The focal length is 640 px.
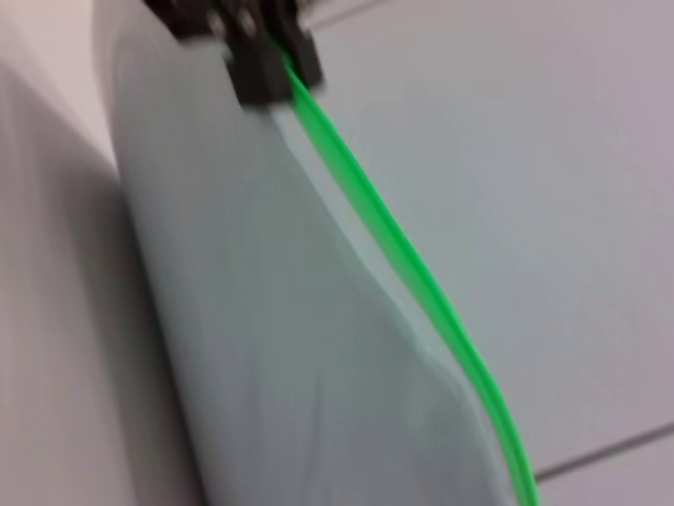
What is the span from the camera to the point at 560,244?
16.78 inches

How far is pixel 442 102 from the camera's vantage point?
18.96 inches

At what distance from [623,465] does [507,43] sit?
1.019 feet

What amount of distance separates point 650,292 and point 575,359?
6.6cm

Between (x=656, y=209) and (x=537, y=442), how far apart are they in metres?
0.175

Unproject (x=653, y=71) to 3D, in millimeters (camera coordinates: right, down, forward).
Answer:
(225, -134, 469)

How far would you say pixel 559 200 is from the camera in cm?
44.1

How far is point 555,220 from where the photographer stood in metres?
0.434

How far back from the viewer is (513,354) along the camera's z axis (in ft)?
1.310

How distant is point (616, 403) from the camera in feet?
1.245

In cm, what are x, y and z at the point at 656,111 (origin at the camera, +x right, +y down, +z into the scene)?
(22.1, -10.1, 45.6)

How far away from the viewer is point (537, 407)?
1.263 ft

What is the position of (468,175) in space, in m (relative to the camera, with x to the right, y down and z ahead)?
(0.088, -0.056, 0.455)

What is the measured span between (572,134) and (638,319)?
0.470 ft

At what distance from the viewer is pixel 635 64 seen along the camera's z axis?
47.4 cm

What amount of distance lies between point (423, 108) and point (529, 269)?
0.486ft

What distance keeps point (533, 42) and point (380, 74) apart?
4.65 inches

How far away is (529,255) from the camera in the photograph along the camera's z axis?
425mm
